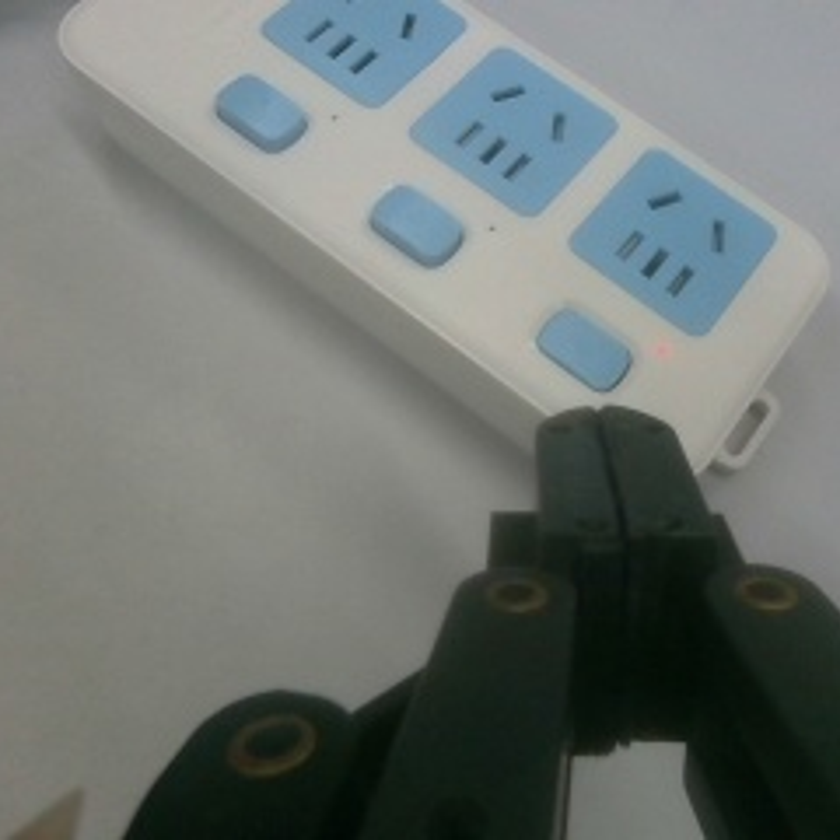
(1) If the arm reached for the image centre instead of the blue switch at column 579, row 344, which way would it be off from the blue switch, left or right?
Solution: Left.
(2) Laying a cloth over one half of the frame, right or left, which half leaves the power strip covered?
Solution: Right.
